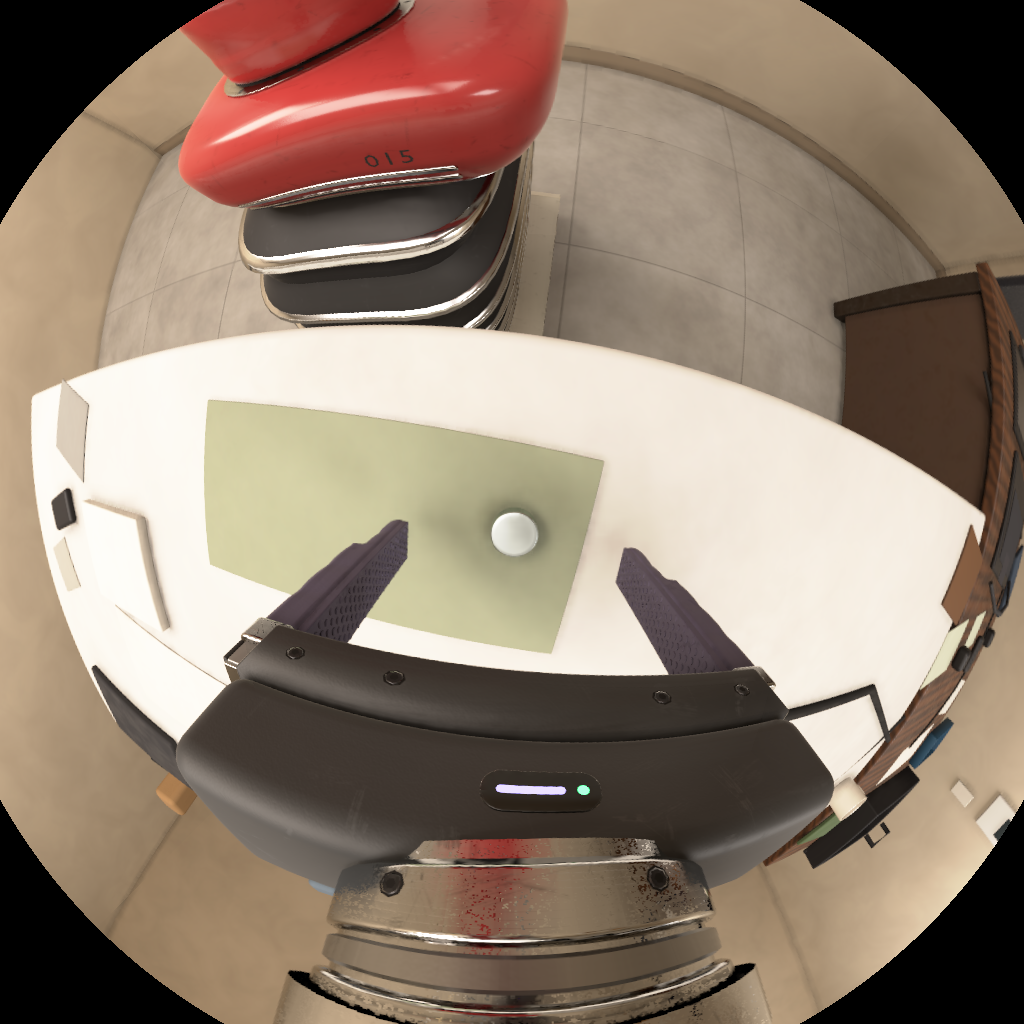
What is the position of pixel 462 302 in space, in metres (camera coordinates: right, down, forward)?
(-0.056, -0.236, 0.348)

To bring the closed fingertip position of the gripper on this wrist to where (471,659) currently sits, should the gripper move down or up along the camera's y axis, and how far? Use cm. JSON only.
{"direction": "down", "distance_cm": 9.9}

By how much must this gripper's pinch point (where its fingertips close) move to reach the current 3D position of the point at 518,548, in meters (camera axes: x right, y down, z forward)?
(0.003, 0.000, 0.030)

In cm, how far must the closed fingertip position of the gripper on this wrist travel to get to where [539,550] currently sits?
4.8

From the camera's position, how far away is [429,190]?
227mm

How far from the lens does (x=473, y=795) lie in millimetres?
41

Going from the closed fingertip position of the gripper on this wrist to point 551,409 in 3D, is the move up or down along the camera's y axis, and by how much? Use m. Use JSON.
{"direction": "up", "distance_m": 0.093}

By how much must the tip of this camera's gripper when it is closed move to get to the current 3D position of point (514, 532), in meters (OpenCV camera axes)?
(0.000, -0.011, 0.028)

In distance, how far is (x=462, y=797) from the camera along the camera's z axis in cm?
4.0

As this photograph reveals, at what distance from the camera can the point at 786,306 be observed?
0.824 m

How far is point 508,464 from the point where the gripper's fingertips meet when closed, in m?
0.064

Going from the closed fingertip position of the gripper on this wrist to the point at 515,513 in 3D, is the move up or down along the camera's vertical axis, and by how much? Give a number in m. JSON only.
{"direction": "up", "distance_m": 0.024}

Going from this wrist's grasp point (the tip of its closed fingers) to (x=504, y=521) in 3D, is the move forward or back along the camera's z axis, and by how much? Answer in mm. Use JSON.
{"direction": "forward", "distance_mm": 26}

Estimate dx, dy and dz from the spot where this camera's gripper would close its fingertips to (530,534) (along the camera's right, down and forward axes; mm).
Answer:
(10, -10, 28)

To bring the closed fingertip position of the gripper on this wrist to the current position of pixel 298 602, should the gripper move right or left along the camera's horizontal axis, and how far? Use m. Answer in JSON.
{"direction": "left", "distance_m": 0.073}

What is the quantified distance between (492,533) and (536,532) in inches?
1.15

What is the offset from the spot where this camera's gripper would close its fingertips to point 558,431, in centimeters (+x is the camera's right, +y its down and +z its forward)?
(3.0, -7.9, 2.7)

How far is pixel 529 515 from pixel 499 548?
0.030 meters

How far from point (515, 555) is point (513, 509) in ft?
0.102

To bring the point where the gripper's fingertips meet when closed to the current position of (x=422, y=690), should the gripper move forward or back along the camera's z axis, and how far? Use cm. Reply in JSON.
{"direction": "back", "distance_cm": 14.4}
